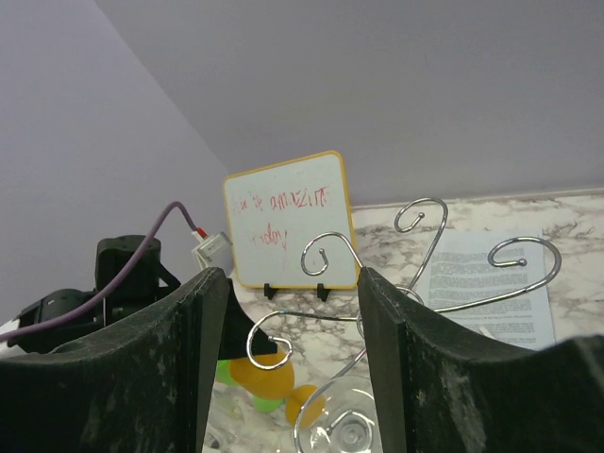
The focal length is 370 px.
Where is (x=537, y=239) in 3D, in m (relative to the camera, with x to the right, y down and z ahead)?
(0.398, 0.017, 0.627)

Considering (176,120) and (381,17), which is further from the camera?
(176,120)

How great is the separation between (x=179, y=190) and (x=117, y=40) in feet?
1.246

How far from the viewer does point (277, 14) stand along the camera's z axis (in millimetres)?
681

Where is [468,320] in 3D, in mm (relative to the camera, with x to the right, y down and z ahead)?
(268, 149, 603)

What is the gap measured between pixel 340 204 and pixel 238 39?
0.399m

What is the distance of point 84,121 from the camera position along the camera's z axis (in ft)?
2.631

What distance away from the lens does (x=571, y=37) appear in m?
0.534

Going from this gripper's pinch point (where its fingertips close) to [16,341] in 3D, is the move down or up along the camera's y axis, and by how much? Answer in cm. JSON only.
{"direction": "down", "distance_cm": 9.6}

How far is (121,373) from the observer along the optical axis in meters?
0.065

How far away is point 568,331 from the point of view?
1.712 ft

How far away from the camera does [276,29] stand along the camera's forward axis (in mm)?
705

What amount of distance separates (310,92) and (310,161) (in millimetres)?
152

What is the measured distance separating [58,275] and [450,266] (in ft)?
2.572

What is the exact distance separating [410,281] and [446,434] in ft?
2.259

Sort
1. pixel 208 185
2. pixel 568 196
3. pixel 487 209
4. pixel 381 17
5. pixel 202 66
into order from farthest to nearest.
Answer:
pixel 208 185, pixel 202 66, pixel 487 209, pixel 568 196, pixel 381 17

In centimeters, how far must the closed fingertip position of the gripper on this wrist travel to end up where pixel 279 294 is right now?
74.4

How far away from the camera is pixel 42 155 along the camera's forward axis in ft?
2.424

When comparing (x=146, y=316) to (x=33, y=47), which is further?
(x=33, y=47)

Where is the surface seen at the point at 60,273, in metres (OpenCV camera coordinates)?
(-0.504, 0.091, 0.756)

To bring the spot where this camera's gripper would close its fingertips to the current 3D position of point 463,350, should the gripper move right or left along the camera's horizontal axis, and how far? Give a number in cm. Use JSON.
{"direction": "right", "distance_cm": 3.5}

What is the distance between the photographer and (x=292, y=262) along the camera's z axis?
82.9 cm

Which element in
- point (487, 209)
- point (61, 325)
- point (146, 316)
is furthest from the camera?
point (487, 209)

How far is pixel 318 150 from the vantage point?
0.897 m

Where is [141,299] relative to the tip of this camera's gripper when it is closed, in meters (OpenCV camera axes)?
(-0.182, 0.061, 0.273)

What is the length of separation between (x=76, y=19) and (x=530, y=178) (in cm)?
101.2

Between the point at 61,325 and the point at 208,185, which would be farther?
the point at 208,185
